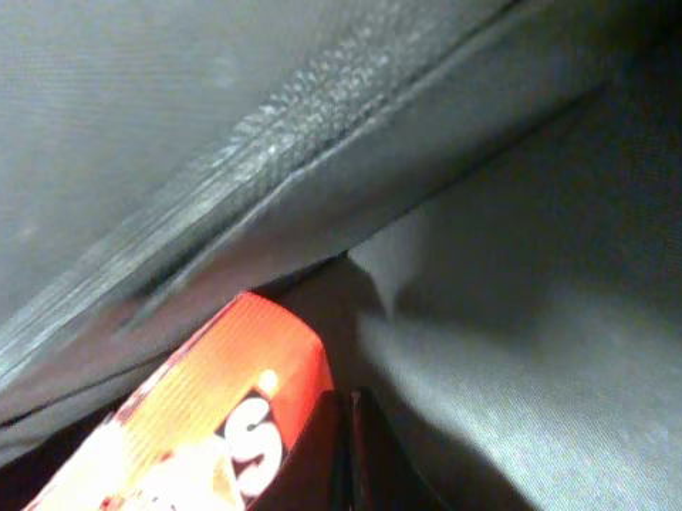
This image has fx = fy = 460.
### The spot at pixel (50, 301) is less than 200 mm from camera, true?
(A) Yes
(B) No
(A)

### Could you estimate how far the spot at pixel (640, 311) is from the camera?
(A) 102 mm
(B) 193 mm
(A)

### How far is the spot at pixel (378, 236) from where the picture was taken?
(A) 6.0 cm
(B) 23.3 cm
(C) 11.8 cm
(C)

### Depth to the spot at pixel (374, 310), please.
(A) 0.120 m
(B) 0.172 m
(A)

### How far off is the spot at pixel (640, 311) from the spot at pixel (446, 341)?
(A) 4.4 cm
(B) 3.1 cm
(A)

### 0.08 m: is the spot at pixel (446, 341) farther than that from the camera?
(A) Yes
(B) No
(A)

